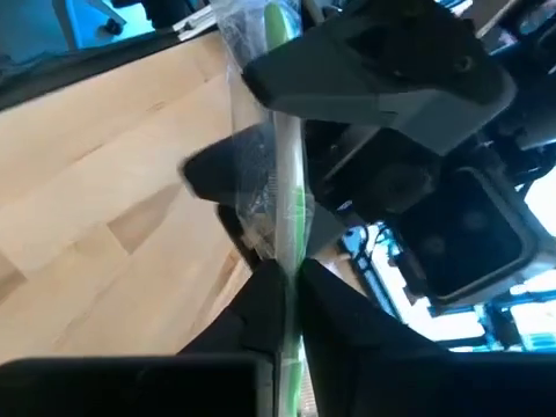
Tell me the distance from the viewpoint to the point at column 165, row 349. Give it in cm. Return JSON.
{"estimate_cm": 29.2}
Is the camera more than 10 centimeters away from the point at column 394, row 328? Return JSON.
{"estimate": false}
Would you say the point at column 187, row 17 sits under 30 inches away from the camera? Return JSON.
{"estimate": true}
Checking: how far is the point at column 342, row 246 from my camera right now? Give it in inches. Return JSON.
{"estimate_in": 25.6}
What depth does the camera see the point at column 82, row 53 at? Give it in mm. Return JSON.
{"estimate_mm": 305}
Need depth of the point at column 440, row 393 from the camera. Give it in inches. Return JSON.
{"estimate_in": 1.5}
